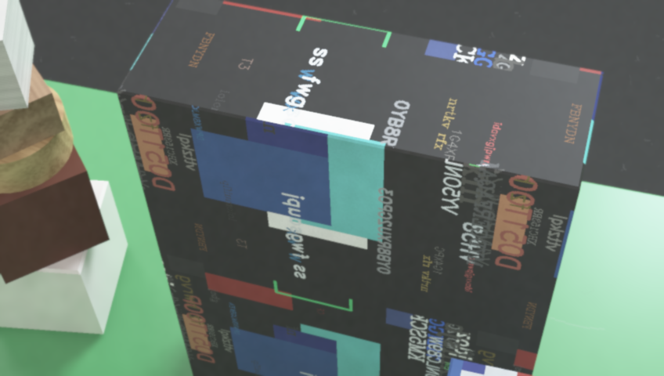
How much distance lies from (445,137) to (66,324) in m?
0.287

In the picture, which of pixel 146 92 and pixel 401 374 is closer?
pixel 146 92

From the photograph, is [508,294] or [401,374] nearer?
[508,294]

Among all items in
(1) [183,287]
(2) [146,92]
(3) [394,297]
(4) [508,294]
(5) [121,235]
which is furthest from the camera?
(5) [121,235]

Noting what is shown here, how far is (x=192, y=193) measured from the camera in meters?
0.405

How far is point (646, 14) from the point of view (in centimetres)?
162.1

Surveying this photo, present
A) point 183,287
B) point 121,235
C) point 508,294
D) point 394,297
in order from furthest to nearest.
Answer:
point 121,235, point 183,287, point 394,297, point 508,294

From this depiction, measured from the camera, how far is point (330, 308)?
0.440m

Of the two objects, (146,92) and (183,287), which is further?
(183,287)

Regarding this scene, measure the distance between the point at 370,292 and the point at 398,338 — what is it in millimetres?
33

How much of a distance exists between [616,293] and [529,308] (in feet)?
0.626

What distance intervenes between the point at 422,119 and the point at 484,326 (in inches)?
4.07

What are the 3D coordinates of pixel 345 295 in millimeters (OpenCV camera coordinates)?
(6, 45, 429)

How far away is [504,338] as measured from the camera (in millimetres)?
417

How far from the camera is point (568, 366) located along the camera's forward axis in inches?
21.26

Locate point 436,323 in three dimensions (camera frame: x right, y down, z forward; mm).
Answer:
(43, 56, 424)

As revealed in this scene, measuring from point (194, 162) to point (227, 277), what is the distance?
76 mm

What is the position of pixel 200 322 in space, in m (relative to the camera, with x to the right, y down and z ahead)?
(-0.062, 0.064, 0.485)

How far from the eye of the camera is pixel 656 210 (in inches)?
23.75

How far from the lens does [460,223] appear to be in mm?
368

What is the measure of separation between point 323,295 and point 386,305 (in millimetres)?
28

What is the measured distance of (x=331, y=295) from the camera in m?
0.432

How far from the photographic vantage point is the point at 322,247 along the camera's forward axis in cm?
40.6
